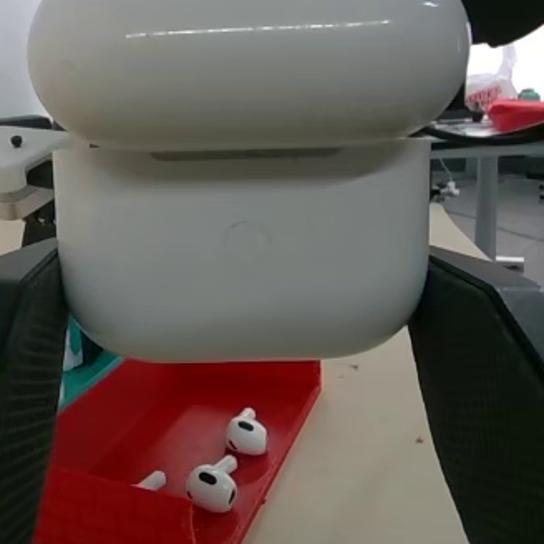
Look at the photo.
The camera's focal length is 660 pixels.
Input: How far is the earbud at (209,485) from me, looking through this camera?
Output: approx. 10.7 in
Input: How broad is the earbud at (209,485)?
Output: approx. 0.8 in
